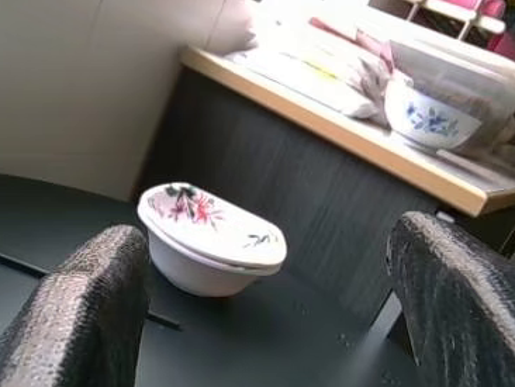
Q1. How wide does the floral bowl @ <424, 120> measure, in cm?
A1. Around 5.5 cm across.

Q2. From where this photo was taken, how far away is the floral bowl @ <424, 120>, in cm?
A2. The camera is 65.0 cm from the floral bowl @ <424, 120>.

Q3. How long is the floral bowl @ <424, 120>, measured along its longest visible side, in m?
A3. My estimate is 0.105 m.

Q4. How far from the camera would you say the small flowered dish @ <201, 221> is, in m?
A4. The camera is 0.570 m from the small flowered dish @ <201, 221>.

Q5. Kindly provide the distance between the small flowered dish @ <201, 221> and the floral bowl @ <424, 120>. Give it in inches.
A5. approx 11.3 in

